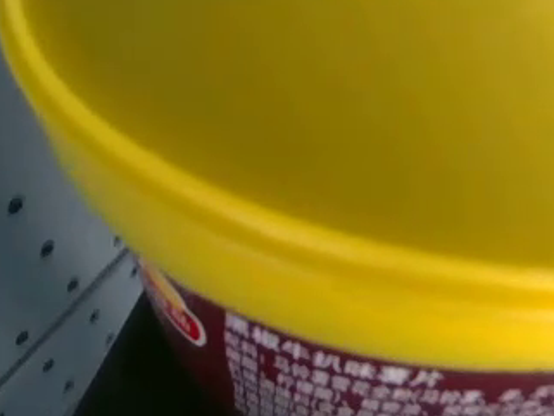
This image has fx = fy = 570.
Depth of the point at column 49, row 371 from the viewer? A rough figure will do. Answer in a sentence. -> The depth at the point at column 49, row 371 is 24 cm.
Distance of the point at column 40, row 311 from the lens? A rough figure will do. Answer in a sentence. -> The depth at the point at column 40, row 311 is 22 cm.
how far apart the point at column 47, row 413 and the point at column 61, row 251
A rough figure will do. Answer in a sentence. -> The estimated distance from the point at column 61, row 251 to the point at column 47, row 413 is 8 cm.
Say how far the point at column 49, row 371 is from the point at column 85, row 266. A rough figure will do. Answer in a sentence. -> The distance separating the point at column 49, row 371 and the point at column 85, row 266 is roughly 5 cm.
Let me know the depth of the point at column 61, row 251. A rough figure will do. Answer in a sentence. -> The point at column 61, row 251 has a depth from the camera of 22 cm.
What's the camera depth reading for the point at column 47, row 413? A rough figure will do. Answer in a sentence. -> Relative to the camera, the point at column 47, row 413 sits at a depth of 25 cm.
